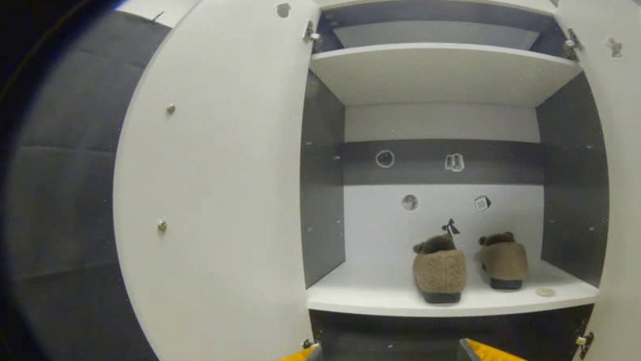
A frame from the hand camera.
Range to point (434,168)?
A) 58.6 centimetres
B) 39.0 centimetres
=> A)
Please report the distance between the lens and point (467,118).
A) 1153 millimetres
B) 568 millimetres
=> B)
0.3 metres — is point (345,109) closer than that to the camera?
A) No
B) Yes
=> A)
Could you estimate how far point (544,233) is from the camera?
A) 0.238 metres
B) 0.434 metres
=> B)
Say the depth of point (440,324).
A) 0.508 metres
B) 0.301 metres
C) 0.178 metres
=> A)
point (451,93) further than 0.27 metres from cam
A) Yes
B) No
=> A)
